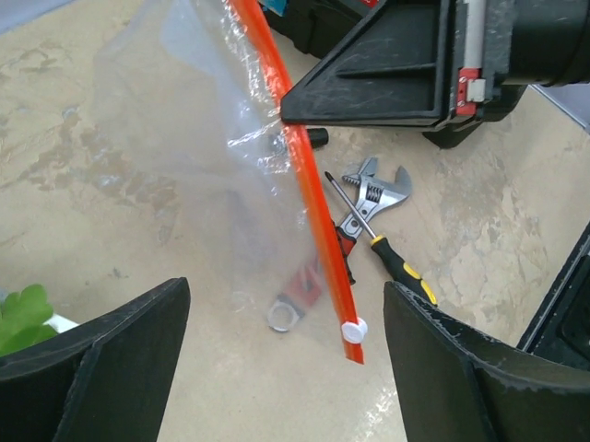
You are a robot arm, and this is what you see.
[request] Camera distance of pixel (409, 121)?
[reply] I'd say 190 millimeters.
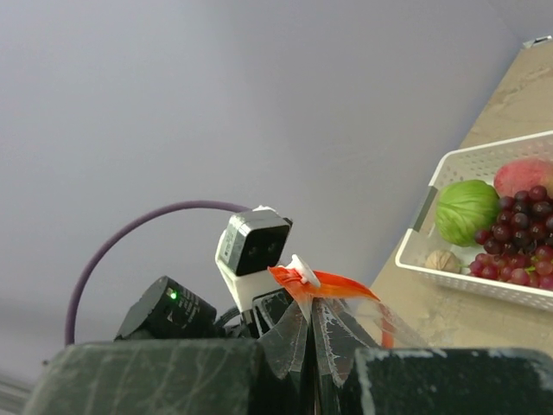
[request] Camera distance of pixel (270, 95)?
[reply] I'd say 656 millimeters.
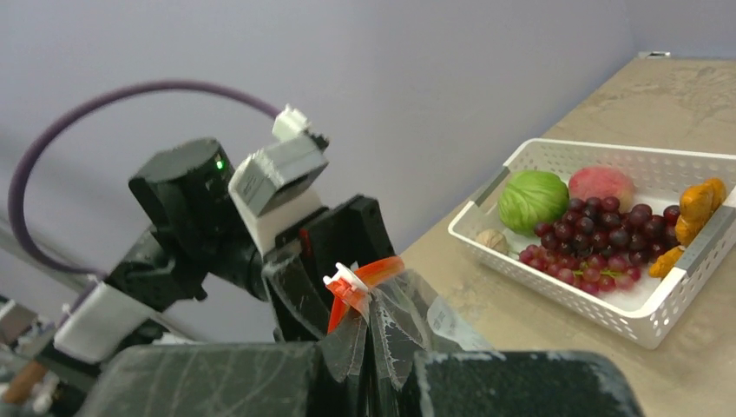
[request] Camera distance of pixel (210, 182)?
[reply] I'd say 257 millimeters.
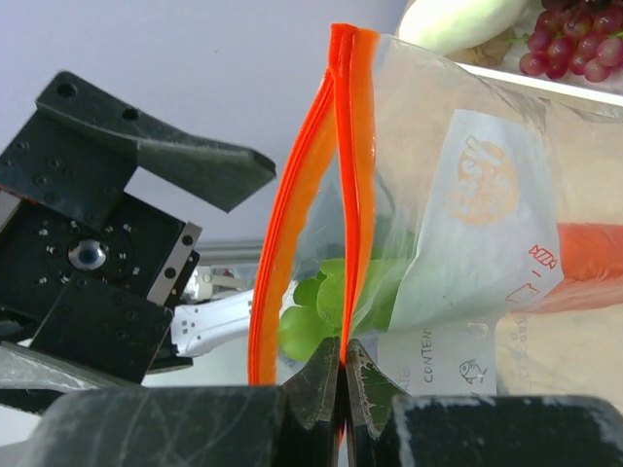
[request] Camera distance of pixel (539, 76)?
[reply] I'd say 328 millimeters.
